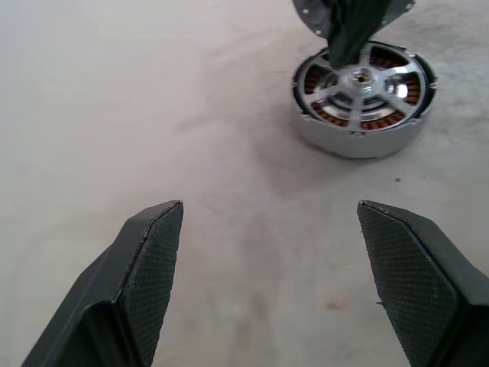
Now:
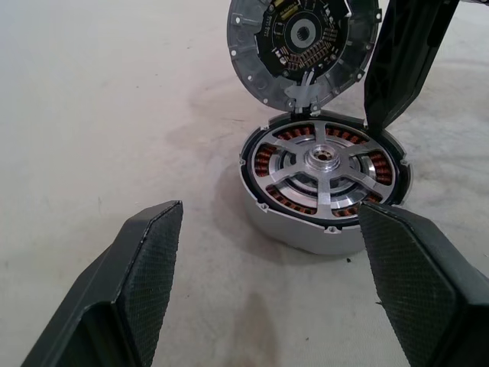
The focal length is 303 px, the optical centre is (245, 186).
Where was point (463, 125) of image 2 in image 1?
out of view
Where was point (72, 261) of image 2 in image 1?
[161, 171]
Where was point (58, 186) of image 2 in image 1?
[144, 117]
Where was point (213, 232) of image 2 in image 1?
[268, 152]
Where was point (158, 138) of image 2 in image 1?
[221, 76]
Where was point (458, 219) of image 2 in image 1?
out of view
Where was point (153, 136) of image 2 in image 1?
[217, 74]
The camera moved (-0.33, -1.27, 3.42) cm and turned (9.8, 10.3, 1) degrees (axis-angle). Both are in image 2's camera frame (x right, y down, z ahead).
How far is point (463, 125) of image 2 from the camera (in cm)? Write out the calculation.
Match in image 1: out of view, so can't triangulate
Depth by eye ≈ 21.8 cm
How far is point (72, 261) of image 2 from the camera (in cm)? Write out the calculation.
Match in image 1: (161, 171)
Lens distortion: small
Corrected for the turn = (161, 171) rotated by (-9.8, -10.3, -1) degrees = (98, 226)
Parallax in y = 226 − 261 = -35 px
Pixels from centre = 226 − 186 = 40 px
Depth = (focal length × move down − pixels from centre × move ahead) / parallax = (303 × (-1.27) − 40 × 3.42) / (-35) = (-384.81 − 136.8) / (-35) = -521.61 / (-35) = 14.9 cm
